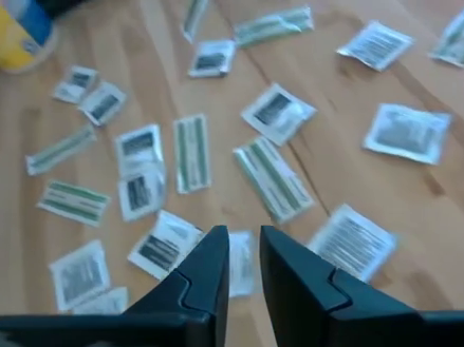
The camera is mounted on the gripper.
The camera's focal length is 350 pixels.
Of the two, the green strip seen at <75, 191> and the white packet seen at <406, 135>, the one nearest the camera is the white packet.
